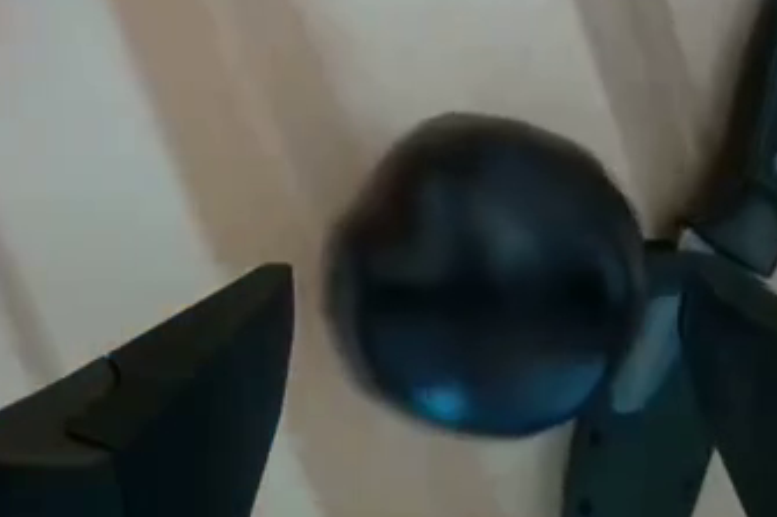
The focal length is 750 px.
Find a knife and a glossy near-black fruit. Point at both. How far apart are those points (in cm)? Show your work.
Knife: pixel (641, 443), depth ≈ 14.9 cm
Glossy near-black fruit: pixel (488, 249), depth ≈ 11.2 cm
Offset across the image ≈ 5.4 cm
Depth offset = 14.9 − 11.2 = 3.7 cm
Total distance = √(offset across the image² + depth offset²) = √(5.4² + 3.7²) = 6.5 cm
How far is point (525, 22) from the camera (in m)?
0.155
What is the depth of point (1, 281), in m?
0.148
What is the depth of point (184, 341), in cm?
7.8
